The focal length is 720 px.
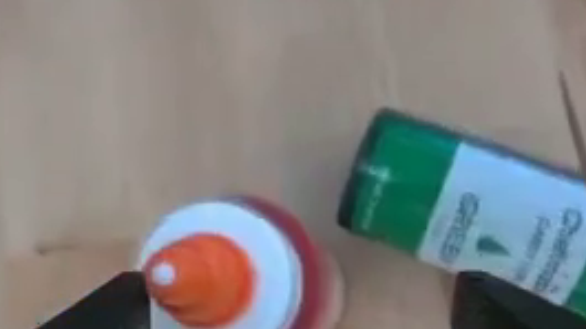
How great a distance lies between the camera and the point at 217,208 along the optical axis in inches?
4.76

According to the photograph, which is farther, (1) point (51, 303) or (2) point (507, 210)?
(1) point (51, 303)

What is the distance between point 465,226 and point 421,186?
14 millimetres

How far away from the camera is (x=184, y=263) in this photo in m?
0.11

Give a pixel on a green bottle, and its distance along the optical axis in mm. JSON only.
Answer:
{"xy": [551, 243], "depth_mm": 169}

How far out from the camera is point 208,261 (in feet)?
0.36

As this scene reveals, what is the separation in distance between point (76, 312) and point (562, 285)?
0.12 metres

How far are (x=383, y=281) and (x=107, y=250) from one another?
0.08m

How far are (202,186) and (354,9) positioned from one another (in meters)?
0.07

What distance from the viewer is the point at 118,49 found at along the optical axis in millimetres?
231

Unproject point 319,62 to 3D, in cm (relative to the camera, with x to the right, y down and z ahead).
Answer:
(0.8, -3.1, 22.1)

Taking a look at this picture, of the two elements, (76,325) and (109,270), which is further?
(109,270)

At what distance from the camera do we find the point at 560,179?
0.17 metres

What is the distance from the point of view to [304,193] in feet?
0.70

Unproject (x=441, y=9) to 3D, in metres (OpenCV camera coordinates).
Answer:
(0.044, -0.046, 0.219)

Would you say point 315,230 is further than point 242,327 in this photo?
Yes

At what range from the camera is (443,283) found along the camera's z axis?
20.3 centimetres

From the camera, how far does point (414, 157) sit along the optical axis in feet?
0.58

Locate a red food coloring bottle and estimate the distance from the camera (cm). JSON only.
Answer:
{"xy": [248, 308], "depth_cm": 11.4}
